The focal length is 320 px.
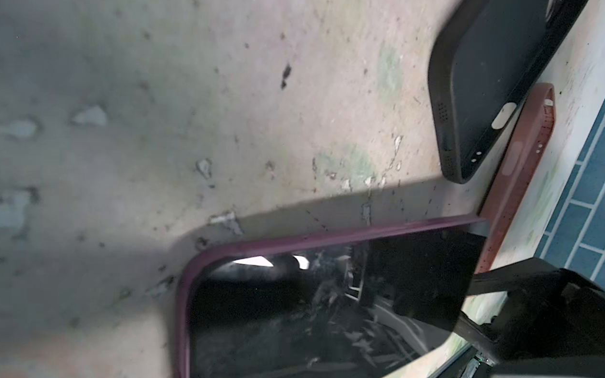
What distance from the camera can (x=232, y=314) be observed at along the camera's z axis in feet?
0.276

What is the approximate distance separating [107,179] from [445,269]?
0.133m

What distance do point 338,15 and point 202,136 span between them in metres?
0.048

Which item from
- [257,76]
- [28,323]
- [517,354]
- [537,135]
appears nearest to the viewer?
[28,323]

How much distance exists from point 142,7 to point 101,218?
0.036m

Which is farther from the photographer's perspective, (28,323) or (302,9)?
(302,9)

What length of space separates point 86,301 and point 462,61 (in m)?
0.147

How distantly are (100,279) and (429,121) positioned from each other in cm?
13.0

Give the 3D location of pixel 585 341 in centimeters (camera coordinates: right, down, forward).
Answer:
(13.1, 6.5, 13.2)

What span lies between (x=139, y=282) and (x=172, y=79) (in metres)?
0.041

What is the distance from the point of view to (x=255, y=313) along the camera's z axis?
0.291 feet

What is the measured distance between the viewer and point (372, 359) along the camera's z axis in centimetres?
13.3

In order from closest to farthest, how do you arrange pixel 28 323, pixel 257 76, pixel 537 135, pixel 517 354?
pixel 28 323 → pixel 257 76 → pixel 517 354 → pixel 537 135

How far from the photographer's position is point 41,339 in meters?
0.063

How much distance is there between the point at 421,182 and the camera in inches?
6.02

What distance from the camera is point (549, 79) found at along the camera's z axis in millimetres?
250

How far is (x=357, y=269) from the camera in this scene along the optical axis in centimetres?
10.9

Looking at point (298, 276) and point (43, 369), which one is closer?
point (43, 369)

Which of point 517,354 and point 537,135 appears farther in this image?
point 537,135

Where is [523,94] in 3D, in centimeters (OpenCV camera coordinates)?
(12.8, -4.9, 18.9)

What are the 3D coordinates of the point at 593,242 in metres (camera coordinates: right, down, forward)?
(0.517, 0.089, 0.532)

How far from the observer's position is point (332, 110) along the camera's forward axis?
0.101 metres

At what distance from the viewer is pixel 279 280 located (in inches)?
3.57
